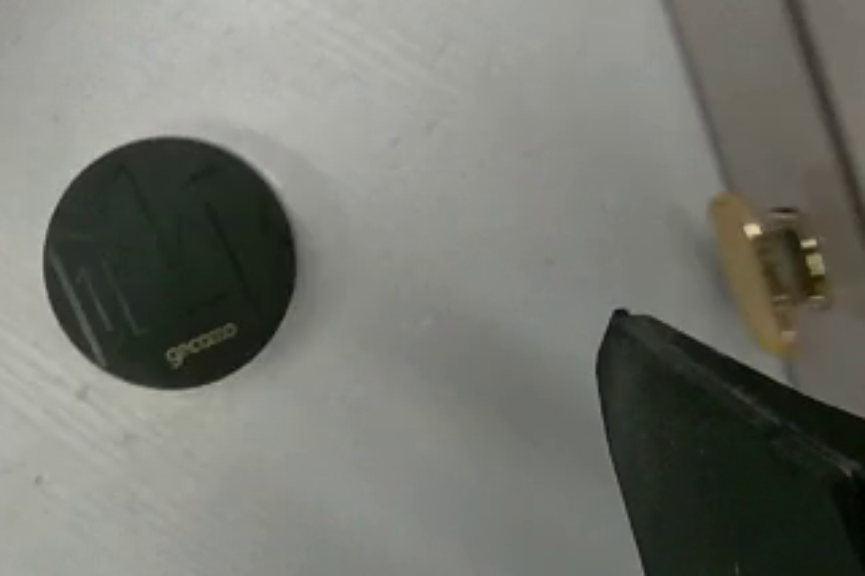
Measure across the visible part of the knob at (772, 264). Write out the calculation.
Actual size ≈ 2.1 cm
Edges: (729, 285), (817, 244)
Apparent size = √((817 − 729)² + (285 − 244)²) = 97 px
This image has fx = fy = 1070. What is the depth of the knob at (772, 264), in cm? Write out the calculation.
Depth = focal length × actual size ÷ apparent size = 1070 × 2.1 ÷ 97 = 23.2 cm
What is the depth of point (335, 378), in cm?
28.2
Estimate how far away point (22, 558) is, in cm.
28.6
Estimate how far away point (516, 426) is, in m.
0.280
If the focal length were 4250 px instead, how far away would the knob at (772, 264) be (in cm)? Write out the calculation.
Depth = focal length × actual size ÷ apparent size = 4250 × 2.1 ÷ 97 = 92.0 cm
